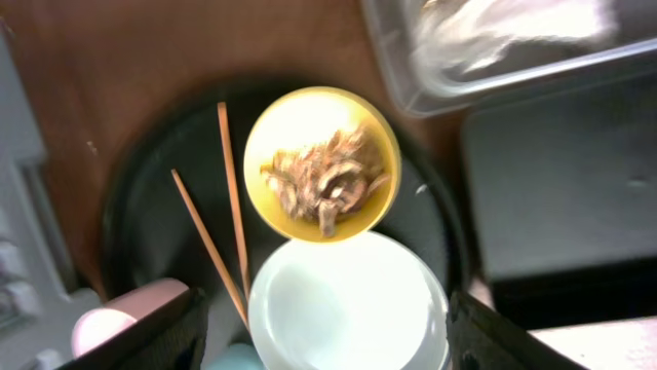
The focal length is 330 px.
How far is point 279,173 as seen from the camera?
0.285m

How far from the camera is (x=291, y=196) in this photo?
0.928 feet

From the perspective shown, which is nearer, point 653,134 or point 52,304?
point 653,134

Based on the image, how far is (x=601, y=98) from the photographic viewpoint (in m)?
0.259

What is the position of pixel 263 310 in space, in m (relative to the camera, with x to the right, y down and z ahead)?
(-0.062, 0.126, 0.332)

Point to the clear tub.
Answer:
(493, 82)

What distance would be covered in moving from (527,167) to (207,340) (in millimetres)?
355

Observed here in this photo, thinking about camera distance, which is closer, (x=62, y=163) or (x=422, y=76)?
(x=422, y=76)

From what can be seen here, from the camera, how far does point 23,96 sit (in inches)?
13.52

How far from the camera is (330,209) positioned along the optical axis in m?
0.279

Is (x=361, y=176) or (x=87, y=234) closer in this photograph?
(x=361, y=176)

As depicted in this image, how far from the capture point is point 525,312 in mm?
291

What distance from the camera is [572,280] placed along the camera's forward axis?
0.929ft

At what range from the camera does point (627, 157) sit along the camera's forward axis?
0.262m

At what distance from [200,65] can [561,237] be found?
35.5 centimetres

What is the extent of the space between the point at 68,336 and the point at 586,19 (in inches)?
20.91

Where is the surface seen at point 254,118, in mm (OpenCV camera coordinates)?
(-66, -60, 307)

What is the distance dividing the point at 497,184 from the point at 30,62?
1.553 ft
